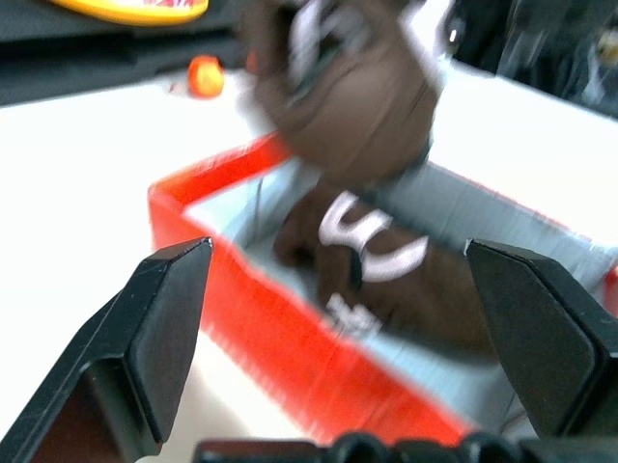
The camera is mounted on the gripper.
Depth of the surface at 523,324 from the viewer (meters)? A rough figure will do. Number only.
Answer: 0.08
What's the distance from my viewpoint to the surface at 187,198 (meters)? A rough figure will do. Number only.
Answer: 0.20
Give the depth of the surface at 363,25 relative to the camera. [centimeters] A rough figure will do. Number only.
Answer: 12
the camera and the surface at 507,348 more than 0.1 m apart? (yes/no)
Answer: no
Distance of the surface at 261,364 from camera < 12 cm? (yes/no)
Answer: no
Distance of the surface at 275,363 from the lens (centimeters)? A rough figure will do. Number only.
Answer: 17
